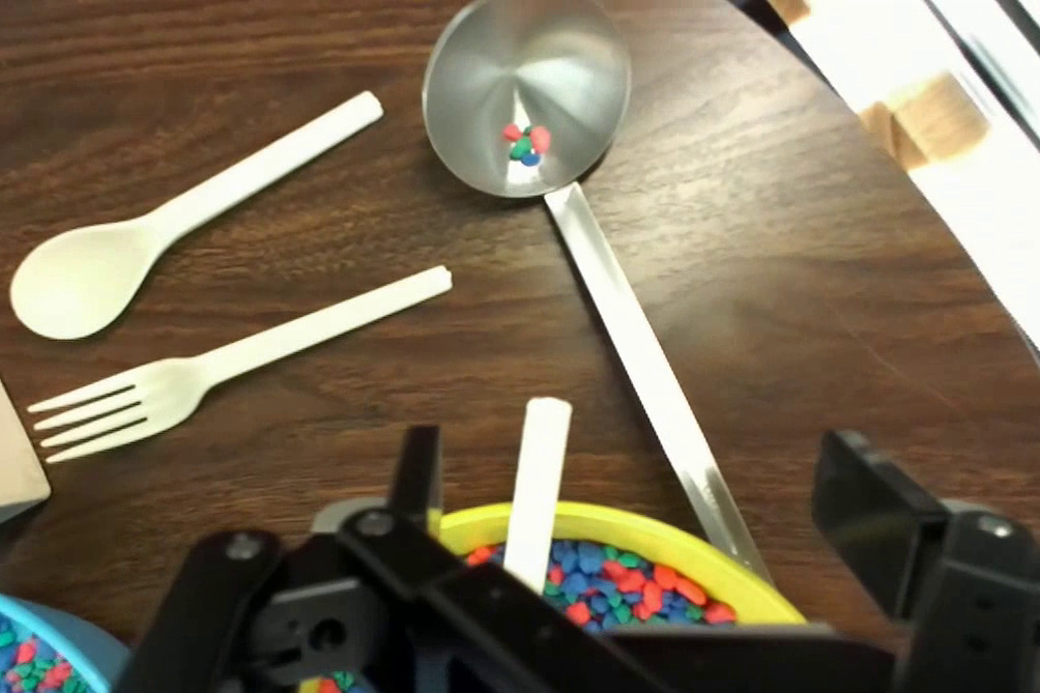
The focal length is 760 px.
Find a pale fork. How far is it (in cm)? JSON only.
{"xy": [136, 402], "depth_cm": 27.1}
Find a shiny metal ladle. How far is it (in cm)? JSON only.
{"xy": [527, 63], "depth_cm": 23.6}
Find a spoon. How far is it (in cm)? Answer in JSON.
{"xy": [81, 276], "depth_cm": 26.9}
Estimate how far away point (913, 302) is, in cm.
25.3
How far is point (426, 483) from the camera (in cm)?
13.2
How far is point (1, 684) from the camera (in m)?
0.267
